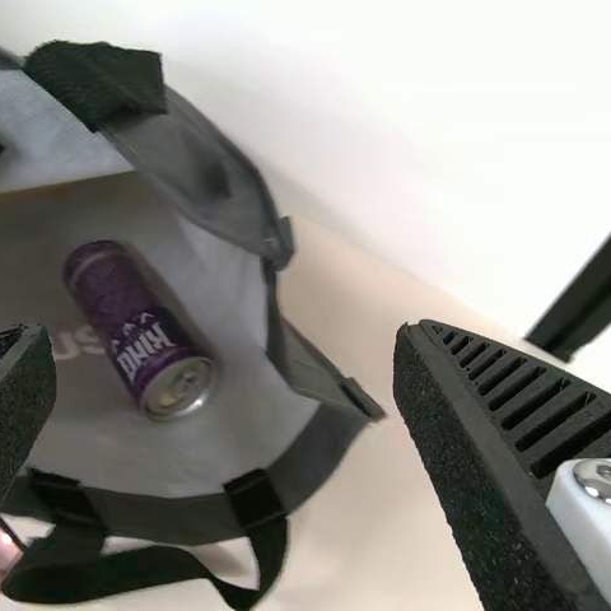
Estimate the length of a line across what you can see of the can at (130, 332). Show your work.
Real size ≈ 5.1 cm
Edges: (104, 349), (167, 309)
Size in the image = √((167 - 104)² + (349 - 309)²) = 75 px
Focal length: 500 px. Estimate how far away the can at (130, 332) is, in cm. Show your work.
Distance = focal length · real size / size in the image = 500 · 5.1 / 75 = 34.0 cm
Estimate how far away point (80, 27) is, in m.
0.56
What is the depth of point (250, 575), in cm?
31.5
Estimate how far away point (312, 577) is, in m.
0.32
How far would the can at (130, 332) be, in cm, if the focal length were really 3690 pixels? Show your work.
Distance = focal length · real size / size in the image = 3690 · 5.1 / 75 = 250.9 cm
